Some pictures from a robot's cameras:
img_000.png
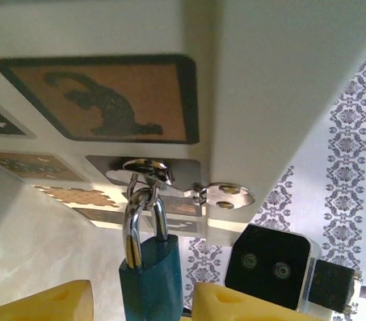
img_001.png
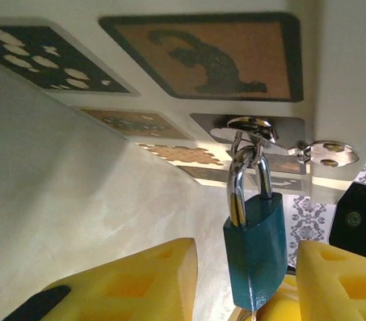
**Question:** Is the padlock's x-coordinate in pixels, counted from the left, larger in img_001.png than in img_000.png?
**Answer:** yes

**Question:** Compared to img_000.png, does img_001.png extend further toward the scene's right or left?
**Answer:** left

